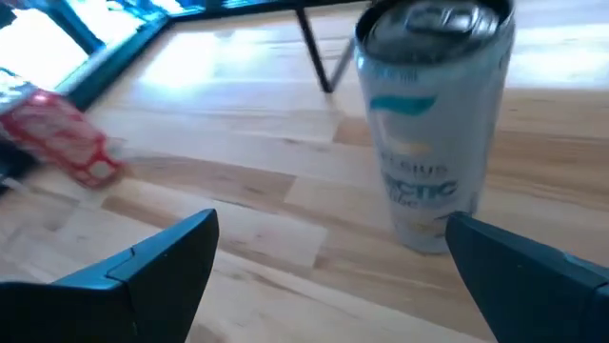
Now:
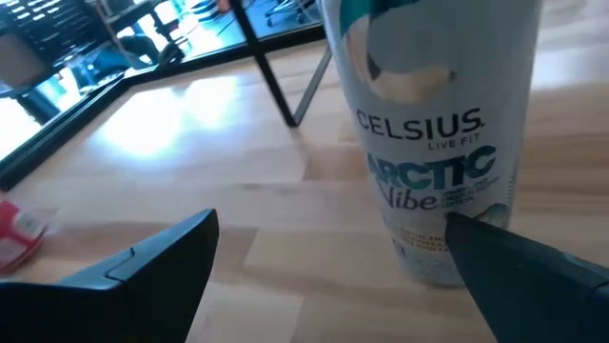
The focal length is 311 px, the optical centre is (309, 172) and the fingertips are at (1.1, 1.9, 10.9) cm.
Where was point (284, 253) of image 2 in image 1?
[314, 198]
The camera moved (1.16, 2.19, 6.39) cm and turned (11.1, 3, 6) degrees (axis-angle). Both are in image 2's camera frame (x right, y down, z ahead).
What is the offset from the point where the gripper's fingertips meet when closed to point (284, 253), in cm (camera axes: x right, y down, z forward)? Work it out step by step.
Match in image 1: (314, 198)
Lens distortion: small, but the point shifts too little to triangulate reliably
Depth by eye ≈ 20.1 cm
Right of the camera = (x − centre x) × depth ÷ focal length = (284 − 309) × 20.1 ÷ 311 = -1.6 cm
Down from the camera = (y − centre y) × depth ÷ focal length = (253 − 172) × 20.1 ÷ 311 = 5.2 cm
Offset = (right, down, depth) − fingertips = (-1.6, 5.2, 20.1) − (1.1, 1.9, 10.9) = (-2.7, 3.3, 9.2) cm
Is that point where the fingertips would close? no
